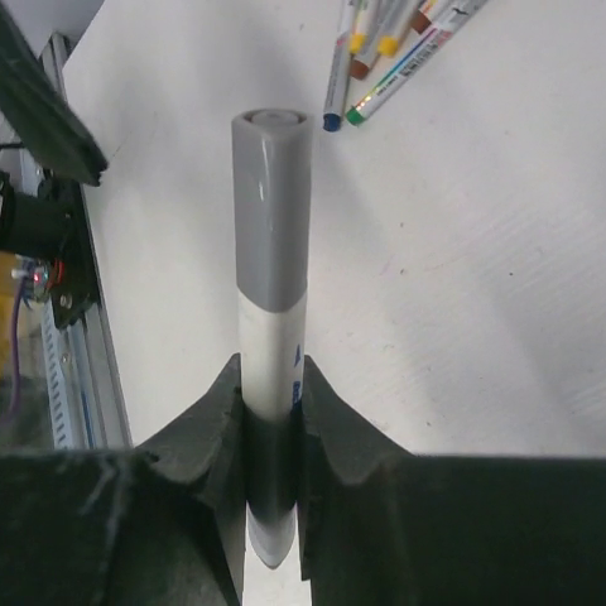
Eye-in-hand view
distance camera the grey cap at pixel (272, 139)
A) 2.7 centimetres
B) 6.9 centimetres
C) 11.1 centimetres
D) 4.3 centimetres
B) 6.9 centimetres

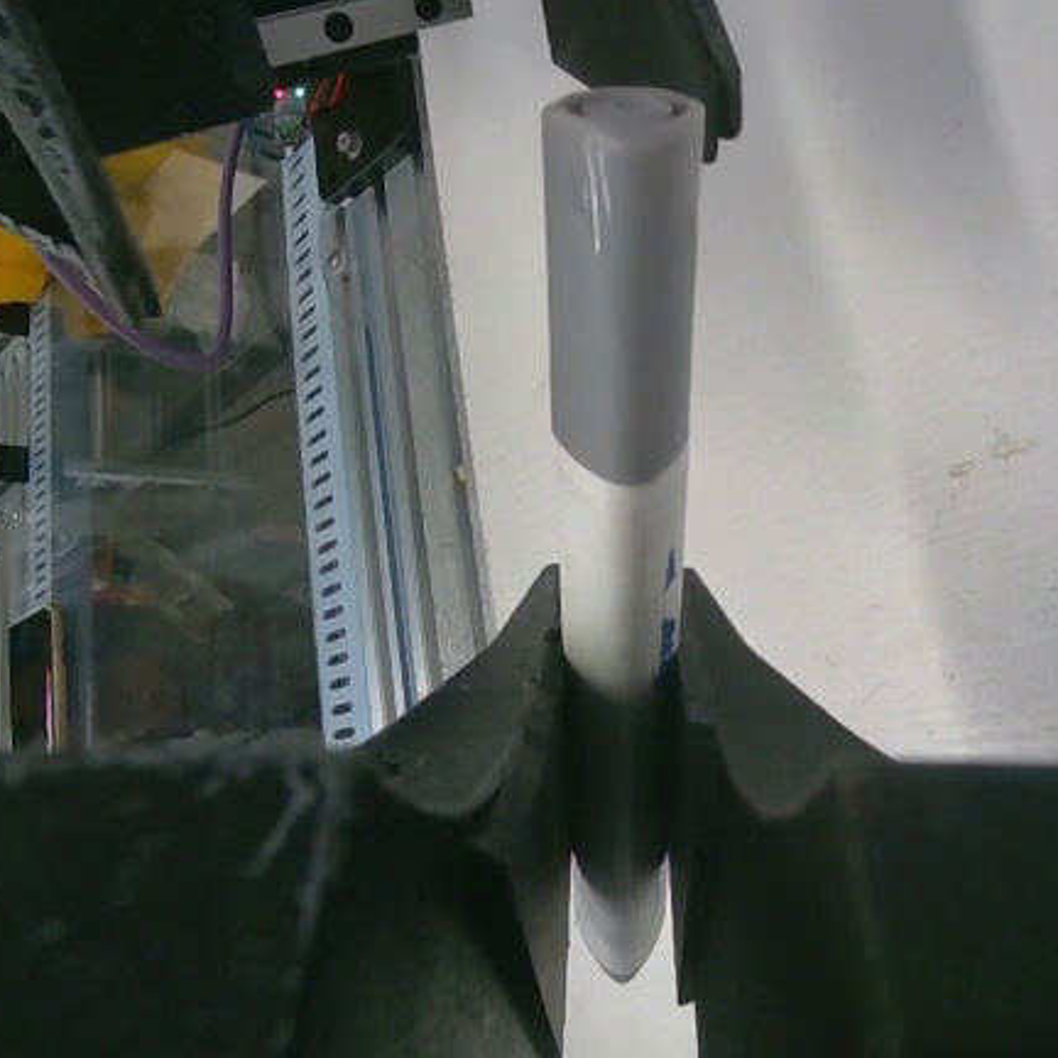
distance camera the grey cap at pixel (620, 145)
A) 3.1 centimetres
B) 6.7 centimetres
B) 6.7 centimetres

